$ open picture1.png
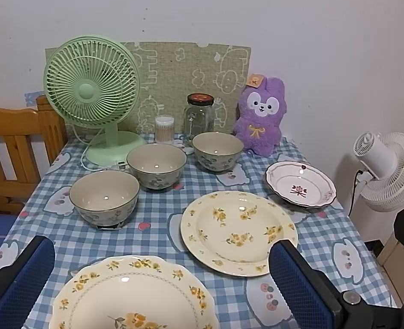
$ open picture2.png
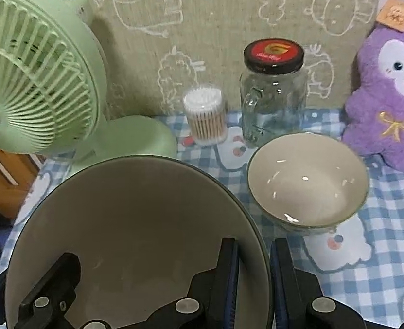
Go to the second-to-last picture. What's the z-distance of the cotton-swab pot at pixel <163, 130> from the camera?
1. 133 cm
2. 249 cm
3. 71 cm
3. 71 cm
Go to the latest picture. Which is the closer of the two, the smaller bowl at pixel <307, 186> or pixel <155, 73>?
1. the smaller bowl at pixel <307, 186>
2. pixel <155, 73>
1. the smaller bowl at pixel <307, 186>
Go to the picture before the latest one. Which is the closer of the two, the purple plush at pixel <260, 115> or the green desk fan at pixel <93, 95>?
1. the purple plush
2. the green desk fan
2. the green desk fan
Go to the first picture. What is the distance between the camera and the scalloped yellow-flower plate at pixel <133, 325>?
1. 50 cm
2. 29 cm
2. 29 cm
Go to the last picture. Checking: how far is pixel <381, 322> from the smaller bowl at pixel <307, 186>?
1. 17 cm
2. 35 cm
1. 17 cm
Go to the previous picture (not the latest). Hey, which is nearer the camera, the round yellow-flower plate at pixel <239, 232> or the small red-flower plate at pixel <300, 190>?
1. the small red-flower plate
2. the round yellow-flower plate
2. the round yellow-flower plate
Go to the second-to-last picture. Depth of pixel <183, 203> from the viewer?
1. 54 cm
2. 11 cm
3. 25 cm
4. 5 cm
1. 54 cm
